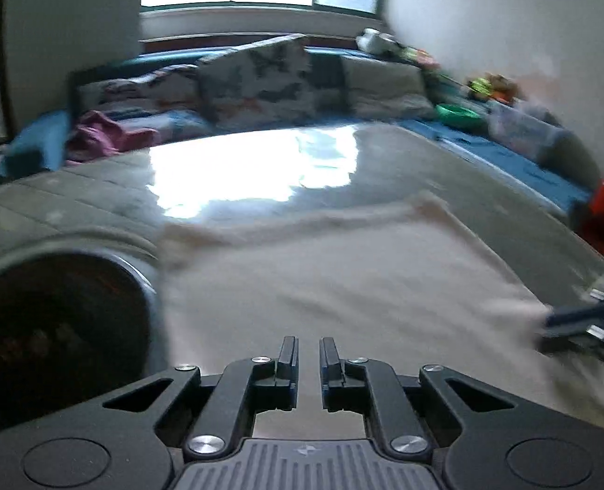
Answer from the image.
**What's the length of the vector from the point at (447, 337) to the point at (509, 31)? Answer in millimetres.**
Best guess: 2368 mm.

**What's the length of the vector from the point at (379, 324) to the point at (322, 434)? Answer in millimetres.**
Best guess: 87 mm.

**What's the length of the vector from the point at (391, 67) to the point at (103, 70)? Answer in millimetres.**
Best guess: 1675 mm.

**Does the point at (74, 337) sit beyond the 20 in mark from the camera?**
no

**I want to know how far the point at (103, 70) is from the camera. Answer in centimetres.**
134.9 cm.

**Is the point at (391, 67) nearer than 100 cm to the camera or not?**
no

